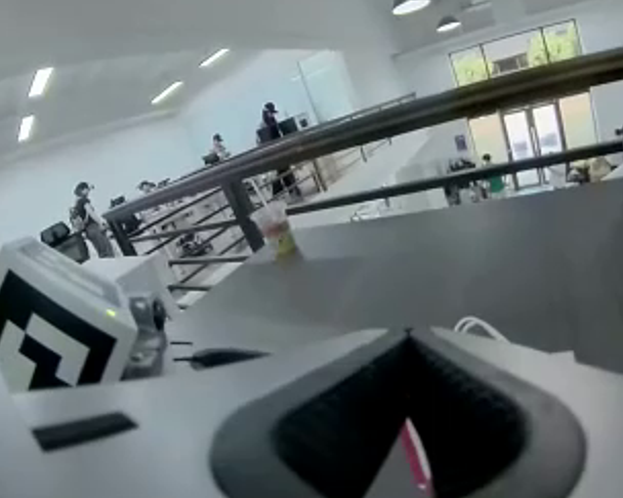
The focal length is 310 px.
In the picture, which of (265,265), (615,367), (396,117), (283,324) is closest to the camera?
(615,367)

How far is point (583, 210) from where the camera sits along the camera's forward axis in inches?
16.61

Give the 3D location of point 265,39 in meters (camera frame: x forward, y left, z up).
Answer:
(3.506, 0.738, 2.574)

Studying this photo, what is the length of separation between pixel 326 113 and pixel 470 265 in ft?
17.715

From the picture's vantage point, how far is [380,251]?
66.2cm

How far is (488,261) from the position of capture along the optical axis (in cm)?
45.4

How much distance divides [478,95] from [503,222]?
1.053 feet

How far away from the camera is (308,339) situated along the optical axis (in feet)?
1.653

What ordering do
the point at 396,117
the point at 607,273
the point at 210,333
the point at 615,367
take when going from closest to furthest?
the point at 615,367, the point at 607,273, the point at 210,333, the point at 396,117

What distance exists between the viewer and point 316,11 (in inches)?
159.40

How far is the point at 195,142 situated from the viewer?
6385 mm

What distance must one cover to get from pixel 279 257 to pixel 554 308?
0.670 m

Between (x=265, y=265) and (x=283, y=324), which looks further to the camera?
(x=265, y=265)

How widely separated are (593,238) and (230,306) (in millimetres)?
713

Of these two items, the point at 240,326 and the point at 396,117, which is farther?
the point at 396,117

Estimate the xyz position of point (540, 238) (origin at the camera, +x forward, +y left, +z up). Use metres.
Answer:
(0.429, -0.375, 0.002)

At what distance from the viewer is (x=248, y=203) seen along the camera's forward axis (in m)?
1.352

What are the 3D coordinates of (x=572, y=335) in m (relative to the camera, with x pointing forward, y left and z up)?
(0.266, -0.274, -0.112)

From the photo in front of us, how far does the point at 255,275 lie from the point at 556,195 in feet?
2.397

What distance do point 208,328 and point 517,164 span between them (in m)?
0.822

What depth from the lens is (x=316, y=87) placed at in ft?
16.989

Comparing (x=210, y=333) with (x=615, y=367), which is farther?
(x=210, y=333)

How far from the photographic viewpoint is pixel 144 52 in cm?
250.0
